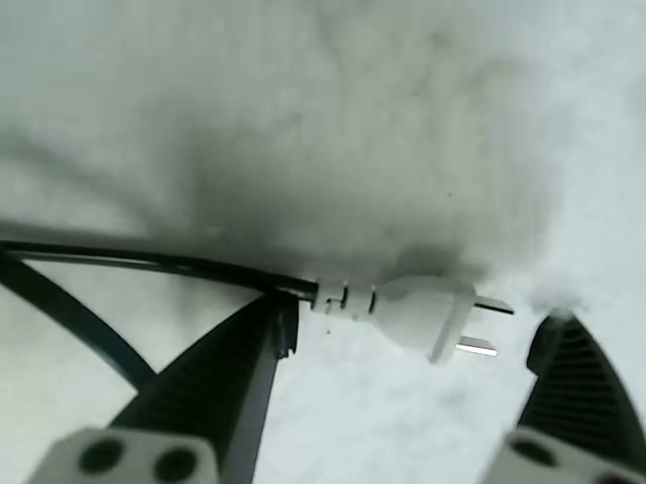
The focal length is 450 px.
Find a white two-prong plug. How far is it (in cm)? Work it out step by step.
Position in the image: (422, 312)
Opposite edges: (397, 343), (424, 277)
Size in the image = sqrt((424 - 397)**2 + (343 - 277)**2) = 71 px
Actual size ~ 2.0 cm
Depth = focal length * actual size / size in the image = 450 * 2.0 / 71 = 12.7 cm
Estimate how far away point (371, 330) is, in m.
0.12
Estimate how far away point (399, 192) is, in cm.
11.1
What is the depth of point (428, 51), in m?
0.10
